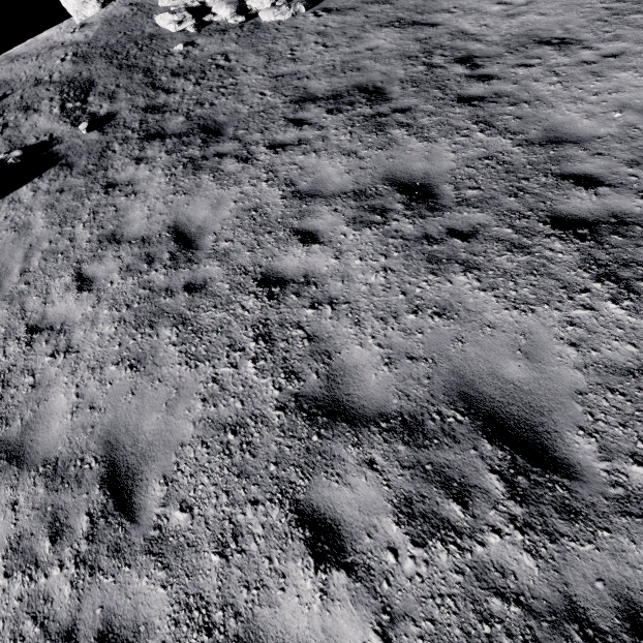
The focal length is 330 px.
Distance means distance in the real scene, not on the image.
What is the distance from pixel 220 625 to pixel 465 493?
2331 millimetres

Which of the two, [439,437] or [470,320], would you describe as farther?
[470,320]

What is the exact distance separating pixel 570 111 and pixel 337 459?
7.19 m

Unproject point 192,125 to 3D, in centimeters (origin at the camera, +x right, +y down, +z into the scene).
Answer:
(-350, -533, 899)

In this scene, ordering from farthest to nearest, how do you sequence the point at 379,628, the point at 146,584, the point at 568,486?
the point at 146,584
the point at 568,486
the point at 379,628

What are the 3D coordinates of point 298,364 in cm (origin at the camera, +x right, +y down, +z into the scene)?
(-28, 52, 405)

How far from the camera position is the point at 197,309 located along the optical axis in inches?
197

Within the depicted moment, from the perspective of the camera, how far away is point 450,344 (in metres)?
3.73

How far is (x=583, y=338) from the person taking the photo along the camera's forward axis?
3424 mm

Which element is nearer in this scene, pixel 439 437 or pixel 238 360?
pixel 439 437

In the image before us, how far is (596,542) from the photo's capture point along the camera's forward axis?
2496mm

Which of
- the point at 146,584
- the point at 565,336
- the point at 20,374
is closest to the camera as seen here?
the point at 146,584

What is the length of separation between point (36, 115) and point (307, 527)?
15526 mm

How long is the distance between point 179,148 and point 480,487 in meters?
9.40

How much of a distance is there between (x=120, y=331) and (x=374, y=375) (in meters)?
3.96

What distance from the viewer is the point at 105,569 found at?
10.7 ft

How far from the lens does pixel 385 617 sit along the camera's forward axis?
8.29ft

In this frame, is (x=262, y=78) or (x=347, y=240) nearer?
(x=347, y=240)

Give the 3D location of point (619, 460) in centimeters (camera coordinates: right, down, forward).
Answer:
(250, 117, 276)

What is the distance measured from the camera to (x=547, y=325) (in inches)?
142

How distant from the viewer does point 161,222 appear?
664cm

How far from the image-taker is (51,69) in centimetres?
1345

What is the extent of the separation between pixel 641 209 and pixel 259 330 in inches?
206
